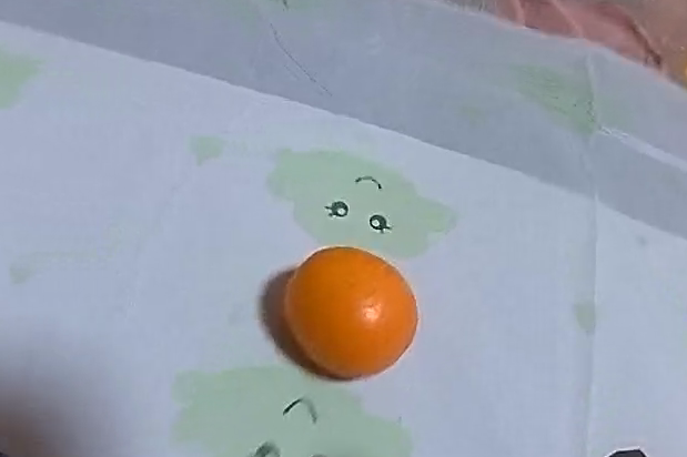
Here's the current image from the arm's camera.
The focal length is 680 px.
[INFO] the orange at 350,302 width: 38 millimetres
